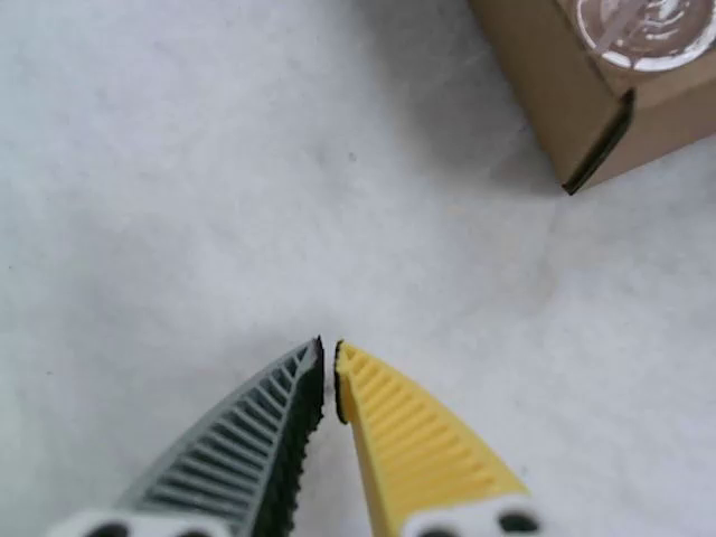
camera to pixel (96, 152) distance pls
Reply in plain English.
The range from the camera to pixel (96, 152) is 6.4 inches.
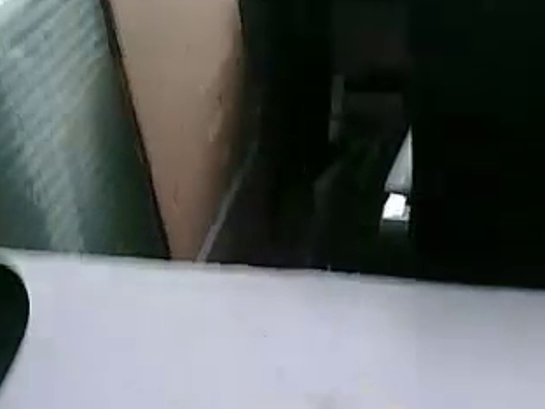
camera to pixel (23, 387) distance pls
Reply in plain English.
The range from the camera to pixel (23, 387) is 16.8 inches.
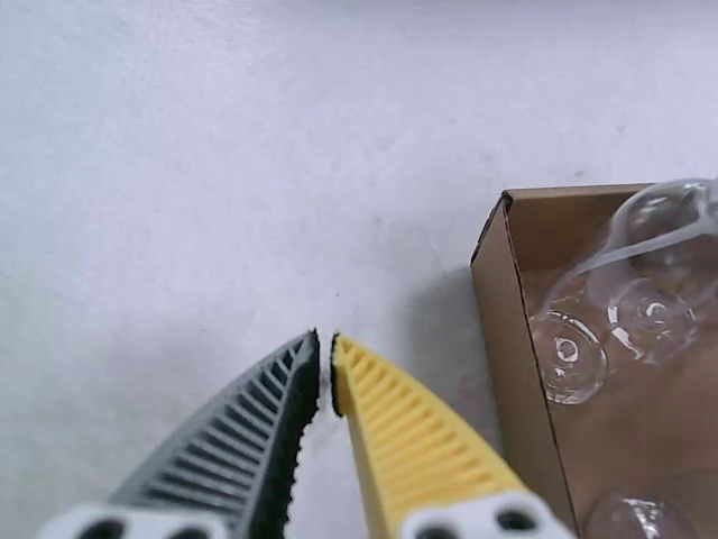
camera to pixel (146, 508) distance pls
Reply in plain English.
The range from the camera to pixel (146, 508) is 3.0 inches.
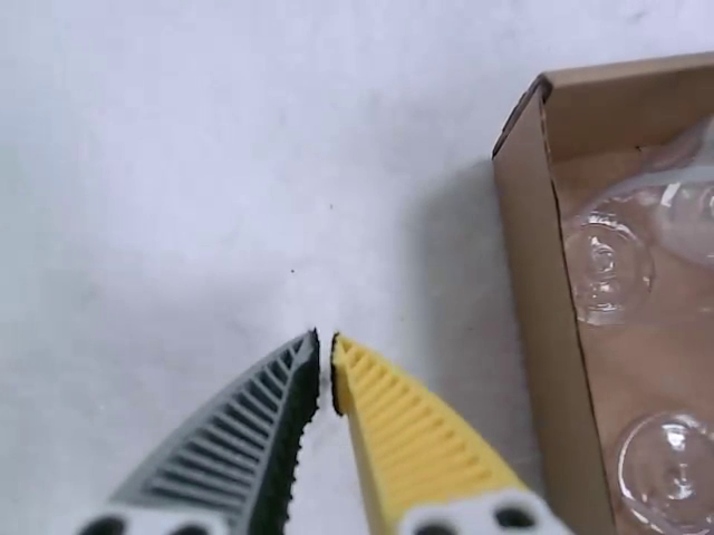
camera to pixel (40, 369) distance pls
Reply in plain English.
The range from the camera to pixel (40, 369) is 6.4 inches.
